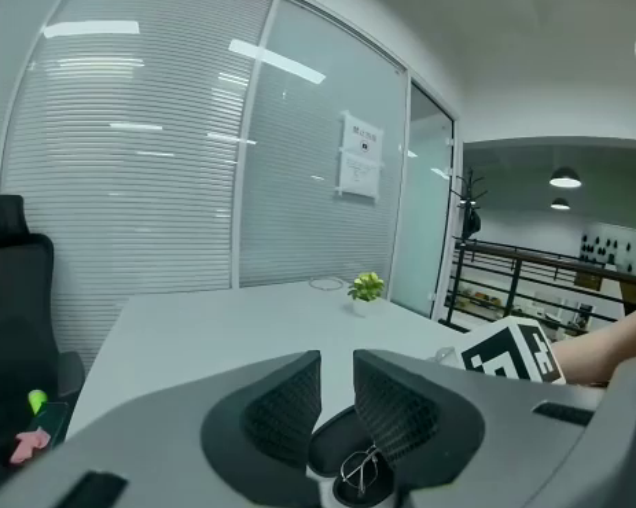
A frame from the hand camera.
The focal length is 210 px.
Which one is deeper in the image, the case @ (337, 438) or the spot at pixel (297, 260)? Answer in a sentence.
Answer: I think the spot at pixel (297, 260).
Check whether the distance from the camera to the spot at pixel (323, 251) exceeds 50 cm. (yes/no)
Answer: Yes
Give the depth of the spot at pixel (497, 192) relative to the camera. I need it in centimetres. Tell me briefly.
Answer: Around 235.9 cm.
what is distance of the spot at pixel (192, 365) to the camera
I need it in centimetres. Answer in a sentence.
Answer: It's about 39.6 cm away.
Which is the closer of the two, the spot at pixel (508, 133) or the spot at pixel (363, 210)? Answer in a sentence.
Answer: That's the spot at pixel (363, 210).
